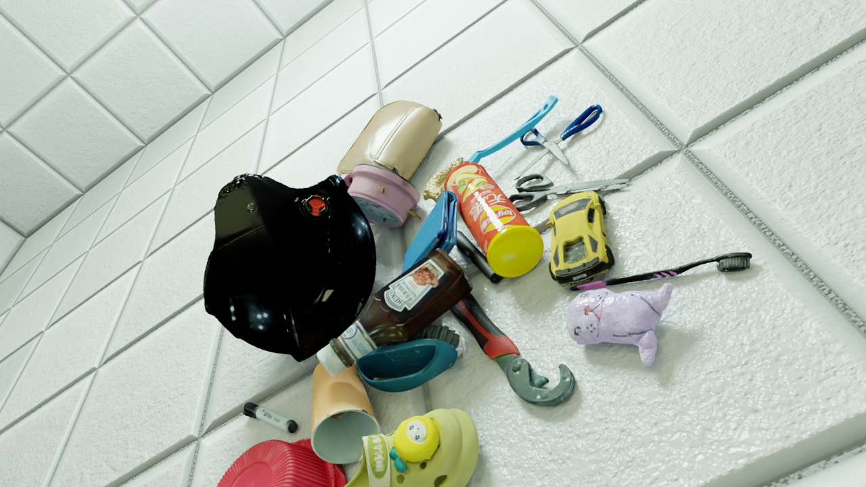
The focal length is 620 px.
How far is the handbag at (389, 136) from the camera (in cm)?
111.9
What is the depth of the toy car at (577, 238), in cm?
73.2
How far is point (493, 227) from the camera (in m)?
0.797
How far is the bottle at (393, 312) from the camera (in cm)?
73.5
